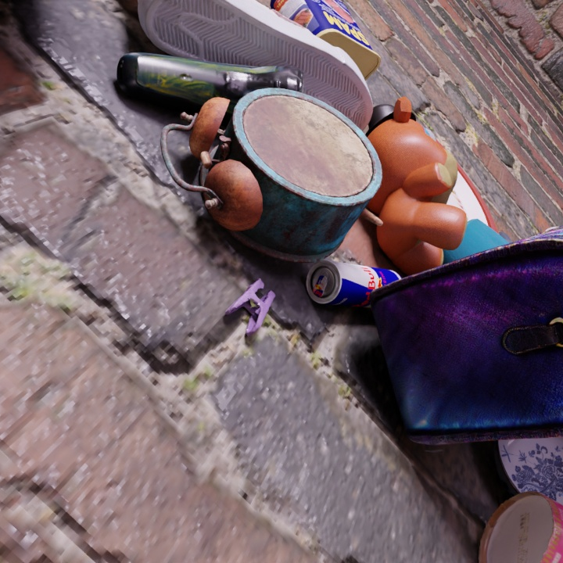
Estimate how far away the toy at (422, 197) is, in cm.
67.4
